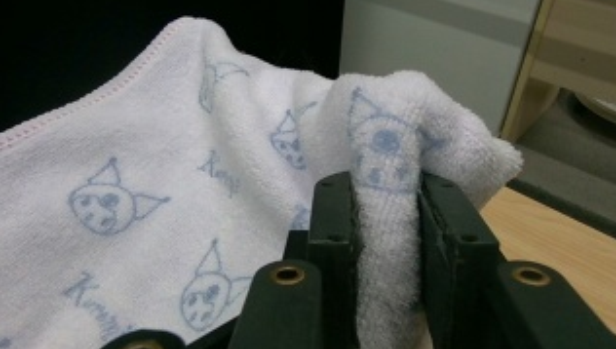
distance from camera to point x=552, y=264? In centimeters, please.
37.5 cm.

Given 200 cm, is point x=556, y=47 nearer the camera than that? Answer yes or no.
Yes.

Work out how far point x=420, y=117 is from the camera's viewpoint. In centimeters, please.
9.6 cm.

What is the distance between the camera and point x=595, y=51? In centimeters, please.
112.8 cm.

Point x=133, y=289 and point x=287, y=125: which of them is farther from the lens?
Point x=287, y=125.

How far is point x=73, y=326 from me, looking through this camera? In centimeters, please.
10.9 cm.

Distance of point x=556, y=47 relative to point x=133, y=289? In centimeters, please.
138.8 cm.

